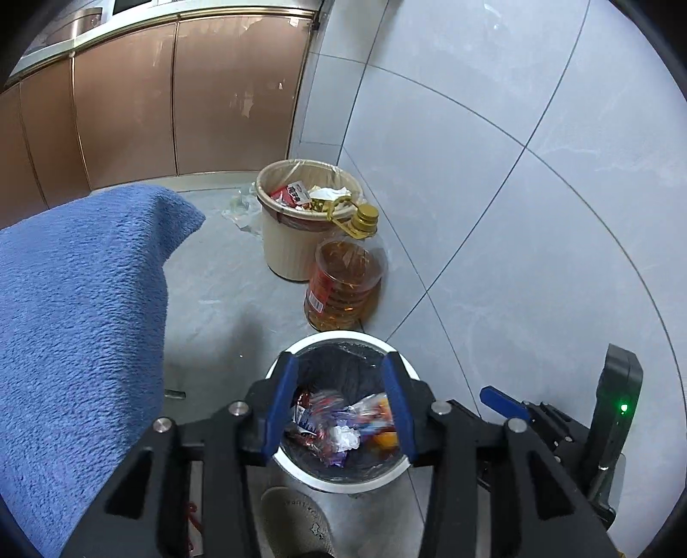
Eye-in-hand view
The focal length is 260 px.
How far back from the lens is the spot at (204, 427)? (Unit: inches) Just the number.
2.8

What distance separates the spot at (329, 304) from the camera? (Unit: inches) Just the number.
24.1

The spot at (335, 307) — depth? (Unit: inches) Just the number.
24.3

between the spot at (360, 474) and the spot at (185, 447) which is further from camera
spot at (360, 474)

i need the depth for the spot at (445, 169)
(Unit: inches) Just the number.
14.8

Could you estimate how far the spot at (375, 222) is from the camera? (Unit: inches) Just the number.
19.4

